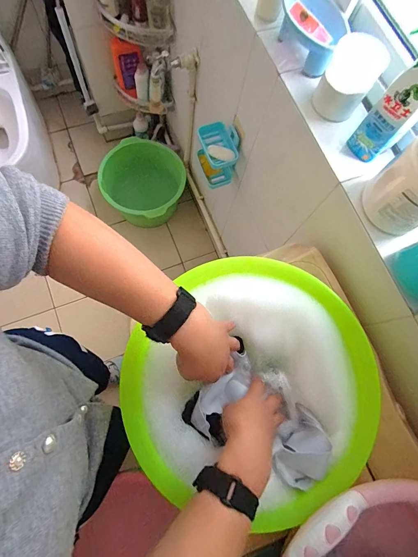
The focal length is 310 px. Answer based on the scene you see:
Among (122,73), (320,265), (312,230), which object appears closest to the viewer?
(320,265)

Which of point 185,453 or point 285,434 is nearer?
point 185,453

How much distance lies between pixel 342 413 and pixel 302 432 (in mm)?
68

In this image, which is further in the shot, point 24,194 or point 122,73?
point 122,73

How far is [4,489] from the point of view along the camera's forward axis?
7.89 inches

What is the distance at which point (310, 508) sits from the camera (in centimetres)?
39.8

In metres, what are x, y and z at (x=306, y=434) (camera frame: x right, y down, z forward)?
(0.147, 0.238, 0.465)

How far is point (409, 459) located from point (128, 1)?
1.382 meters

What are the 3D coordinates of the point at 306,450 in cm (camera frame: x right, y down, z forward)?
(13.7, 24.3, 43.2)

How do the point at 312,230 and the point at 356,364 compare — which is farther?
the point at 312,230

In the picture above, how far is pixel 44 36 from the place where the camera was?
1.225 metres

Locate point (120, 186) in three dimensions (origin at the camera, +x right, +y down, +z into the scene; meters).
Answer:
(-0.398, -0.414, 1.376)

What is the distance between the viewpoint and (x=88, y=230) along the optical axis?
0.945 ft

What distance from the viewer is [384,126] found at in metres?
0.477

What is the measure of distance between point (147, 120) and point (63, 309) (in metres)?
0.934

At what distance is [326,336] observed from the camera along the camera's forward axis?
47.5 cm

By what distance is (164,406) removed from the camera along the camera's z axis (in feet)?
1.467

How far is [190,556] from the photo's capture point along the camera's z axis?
0.279 meters

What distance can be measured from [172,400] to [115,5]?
120.8 cm

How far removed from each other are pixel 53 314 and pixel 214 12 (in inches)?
47.85

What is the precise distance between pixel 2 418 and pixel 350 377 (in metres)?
0.437

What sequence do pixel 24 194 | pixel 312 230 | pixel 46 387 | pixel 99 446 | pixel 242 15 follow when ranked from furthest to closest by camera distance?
pixel 242 15 → pixel 312 230 → pixel 99 446 → pixel 46 387 → pixel 24 194

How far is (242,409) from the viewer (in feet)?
1.319
